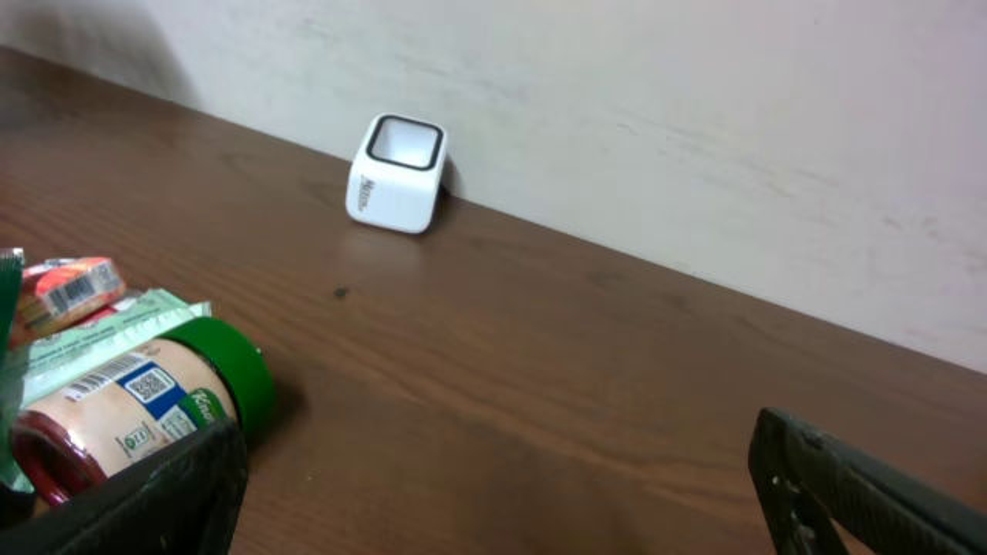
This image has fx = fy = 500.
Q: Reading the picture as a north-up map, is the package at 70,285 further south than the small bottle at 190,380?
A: No
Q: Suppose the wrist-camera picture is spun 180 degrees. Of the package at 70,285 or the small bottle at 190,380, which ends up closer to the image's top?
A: The small bottle
